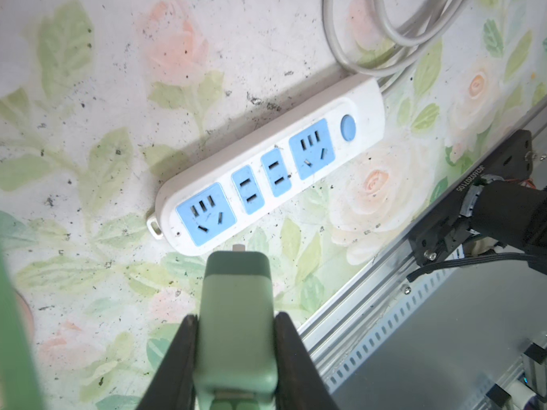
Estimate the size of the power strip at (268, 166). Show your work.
Actual span ≈ 20.2 cm
Opposite edges: (154, 236), (381, 97)
Apparent span = √((381 − 154)² + (236 − 97)²) = 266 px
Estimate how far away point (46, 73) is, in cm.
15.8
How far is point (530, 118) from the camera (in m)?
0.342
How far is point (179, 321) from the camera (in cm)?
23.5
